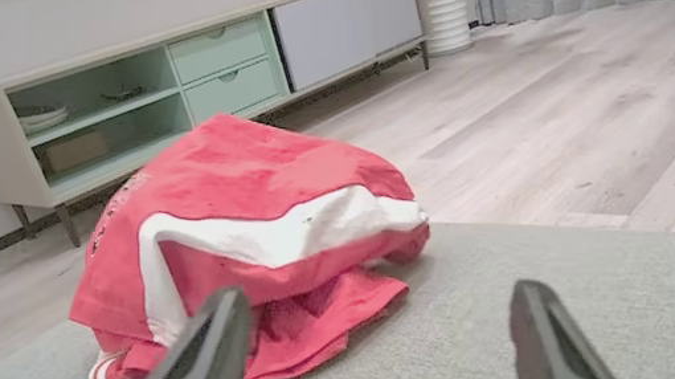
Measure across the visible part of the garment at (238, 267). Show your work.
True span ≈ 18.3 cm
Endpoints: (93, 233), (389, 303)
Span in pixels = √((389 − 93)² + (303 − 233)²) = 304 px
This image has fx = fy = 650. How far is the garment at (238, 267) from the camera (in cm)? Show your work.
Distance from the camera = focal length × true span ÷ span in pixels = 650 × 18.3 ÷ 304 = 39.1 cm
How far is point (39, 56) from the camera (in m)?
2.125
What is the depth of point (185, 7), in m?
2.503
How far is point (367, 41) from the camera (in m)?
2.796
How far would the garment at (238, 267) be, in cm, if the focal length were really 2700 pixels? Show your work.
Distance from the camera = focal length × true span ÷ span in pixels = 2700 × 18.3 ÷ 304 = 162.5 cm
